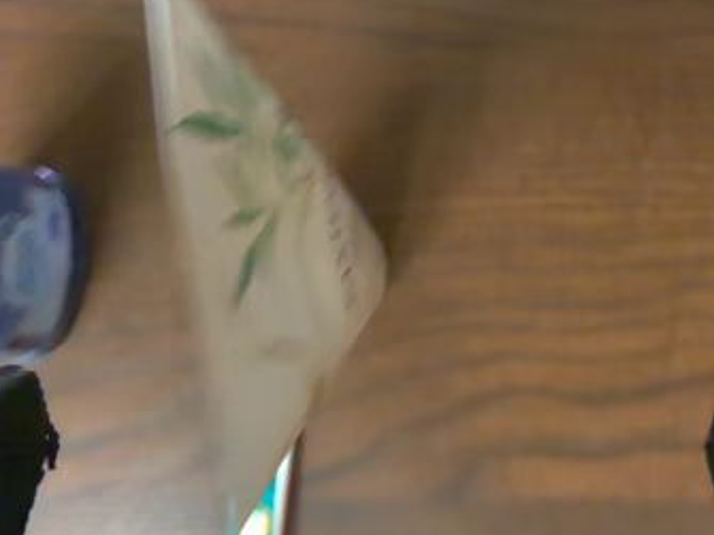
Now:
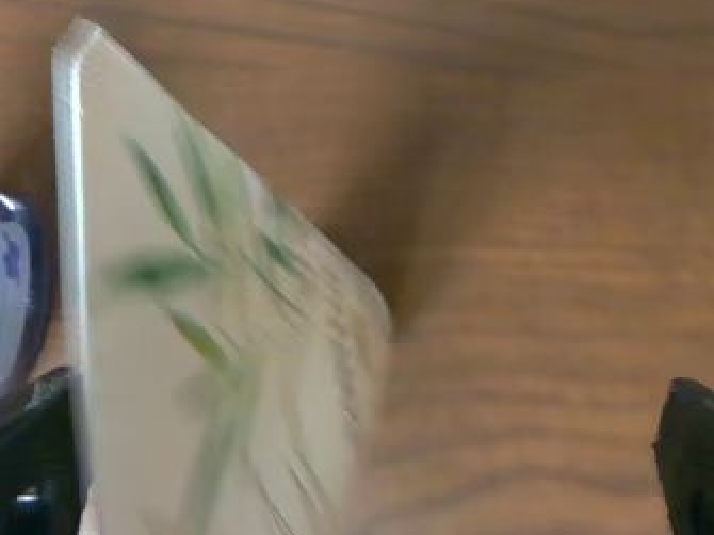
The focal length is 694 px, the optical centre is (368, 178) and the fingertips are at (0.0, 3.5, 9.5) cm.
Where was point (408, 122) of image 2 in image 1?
[393, 92]
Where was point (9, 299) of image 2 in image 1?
[54, 257]
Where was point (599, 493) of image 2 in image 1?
[576, 406]
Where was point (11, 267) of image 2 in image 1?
[55, 229]
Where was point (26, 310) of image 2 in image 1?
[68, 268]
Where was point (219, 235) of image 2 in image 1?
[247, 114]
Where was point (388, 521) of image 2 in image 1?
[392, 438]
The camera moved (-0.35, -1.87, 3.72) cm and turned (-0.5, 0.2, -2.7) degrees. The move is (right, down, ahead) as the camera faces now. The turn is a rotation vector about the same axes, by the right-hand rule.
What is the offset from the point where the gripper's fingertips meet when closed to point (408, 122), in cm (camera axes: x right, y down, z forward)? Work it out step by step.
In image 1: (393, 92)
Lens distortion: small
Corrected for the turn = (393, 92) rotated by (0.5, -0.2, 2.7) degrees = (395, 87)
Shift in y = 87 - 122 = -35 px
Pixels from centre = 87 - 178 = -91 px
Depth = (focal length × move down - pixels from centre × move ahead) / shift = (694 × (-1.87) - (-91) × 3.72) / (-35) = (-1297.78 - (-338.52)) / (-35) = -959.26 / (-35) = 27.4 cm
Right of the camera = (x - centre x) × depth / focal length = (408 - 368) × 27.4 / 694 = 1.6 cm
Down from the camera = (y - centre y) × depth / focal length = (122 - 178) × 27.4 / 694 = -2.2 cm
From the fingertips = (right, down, depth) - fingertips = (1.6, -2.2, 27.4) - (0.0, 3.5, 9.5) = (1.6, -5.7, 17.9) cm
Between the fingers? no
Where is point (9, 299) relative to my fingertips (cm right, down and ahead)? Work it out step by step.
In image 1: (54, 257)
Lens distortion: small
Corrected for the turn = (54, 257) rotated by (0.5, -0.2, 2.7) degrees = (48, 236)
Shift in y = 236 - 299 = -63 px
Pixels from centre = 236 - 178 = 58 px
Depth = (focal length × move down - pixels from centre × move ahead) / shift = (694 × (-1.87) - 58 × 3.72) / (-63) = (-1297.78 - 215.76) / (-63) = -1513.54 / (-63) = 24.0 cm
Right of the camera ≈ -12.5 cm
Down from the camera ≈ 4.3 cm
From the fingertips = (right, down, depth) - fingertips = (-12.5, 4.3, 24.0) - (0.0, 3.5, 9.5) = (-12.5, 0.8, 14.5) cm
Between the fingers? no
